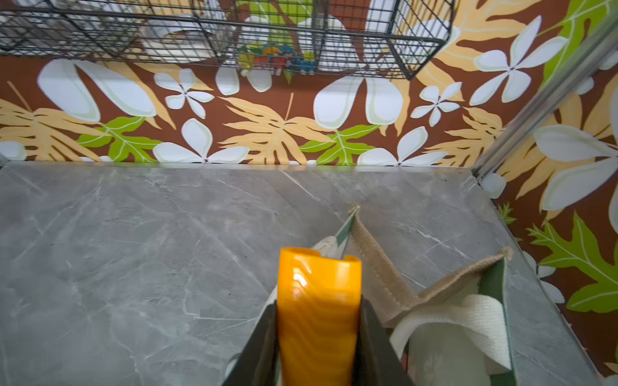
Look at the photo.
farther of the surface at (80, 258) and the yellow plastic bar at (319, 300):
surface at (80, 258)
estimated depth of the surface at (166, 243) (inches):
16.0
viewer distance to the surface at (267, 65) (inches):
9.8
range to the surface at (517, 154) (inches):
20.2
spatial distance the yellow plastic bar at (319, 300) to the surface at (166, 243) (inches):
16.8
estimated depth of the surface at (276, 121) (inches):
18.5
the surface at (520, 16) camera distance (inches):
13.4
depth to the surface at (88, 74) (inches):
15.0
